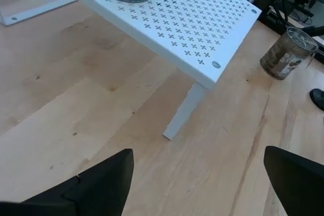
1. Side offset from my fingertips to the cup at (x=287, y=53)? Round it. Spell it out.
right: twenty-two centimetres
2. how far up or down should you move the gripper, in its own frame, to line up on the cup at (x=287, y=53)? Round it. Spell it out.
up: four centimetres
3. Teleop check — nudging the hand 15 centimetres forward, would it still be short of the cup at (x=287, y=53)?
yes
